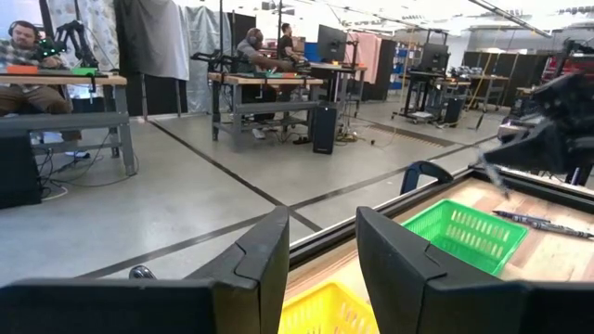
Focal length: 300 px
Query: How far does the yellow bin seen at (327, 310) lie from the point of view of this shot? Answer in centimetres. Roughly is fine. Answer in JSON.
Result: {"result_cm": 26}
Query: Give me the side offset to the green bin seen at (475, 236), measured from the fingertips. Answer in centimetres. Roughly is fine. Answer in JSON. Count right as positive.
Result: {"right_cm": 24}
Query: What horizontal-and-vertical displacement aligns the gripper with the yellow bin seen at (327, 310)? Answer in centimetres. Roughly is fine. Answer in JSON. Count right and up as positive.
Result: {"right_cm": 1, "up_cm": -15}
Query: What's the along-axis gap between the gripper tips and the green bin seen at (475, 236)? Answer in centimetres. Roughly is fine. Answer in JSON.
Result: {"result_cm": 28}
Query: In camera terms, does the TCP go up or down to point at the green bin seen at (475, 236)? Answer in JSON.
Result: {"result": "down"}
